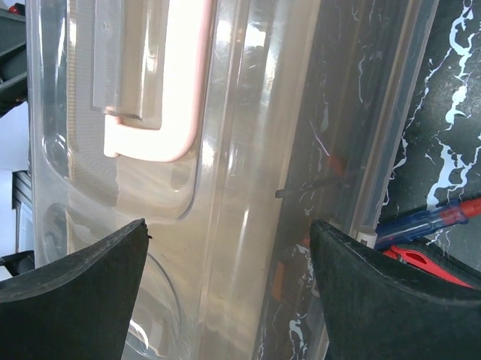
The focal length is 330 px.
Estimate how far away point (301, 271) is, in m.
0.149
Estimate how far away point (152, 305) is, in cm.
17.9
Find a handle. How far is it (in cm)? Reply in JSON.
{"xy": [161, 145], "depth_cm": 14.9}
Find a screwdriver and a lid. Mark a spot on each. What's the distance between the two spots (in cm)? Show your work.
Screwdriver: pixel (420, 224), depth ≈ 27.0 cm
Lid: pixel (272, 80), depth ≈ 11.8 cm
Gap across the image ≈ 16.0 cm
Depth gap = 27.0 - 11.8 = 15.2 cm
Total distance = sqrt(gap across the image^2 + depth gap^2) = sqrt(16.0^2 + 15.2^2) = 22.1 cm
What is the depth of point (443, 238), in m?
0.271
